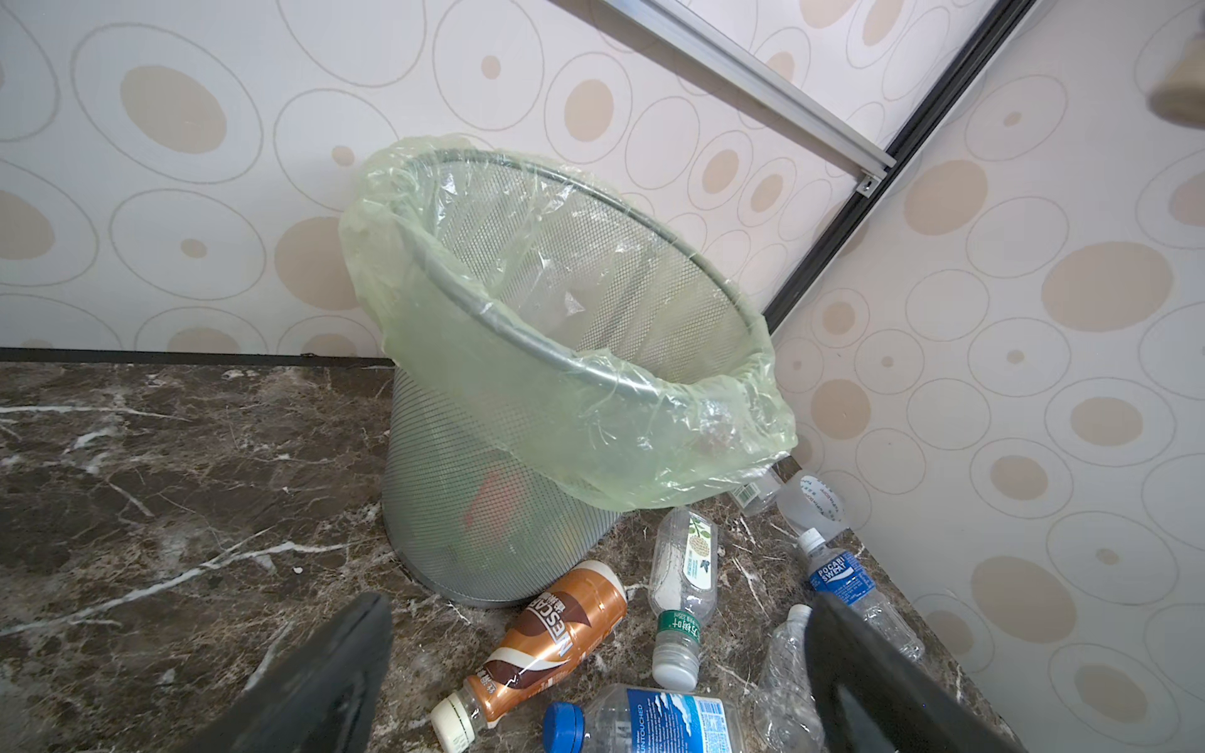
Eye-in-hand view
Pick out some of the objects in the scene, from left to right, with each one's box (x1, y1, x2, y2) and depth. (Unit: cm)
green plastic bag: [340, 138, 796, 511]; 21.0 cm
metal mesh trash can: [382, 368, 620, 607]; 29.1 cm
brown Nescafe bottle: [429, 560, 627, 753]; 32.5 cm
clear plastic bottle: [543, 684, 745, 753]; 30.9 cm
clear plastic bottle: [648, 507, 717, 692]; 41.0 cm
clear plastic bottle: [729, 466, 783, 516]; 57.3 cm
clear plastic bottle: [754, 604, 824, 753]; 41.8 cm
clear plastic bottle: [799, 528, 924, 662]; 52.4 cm

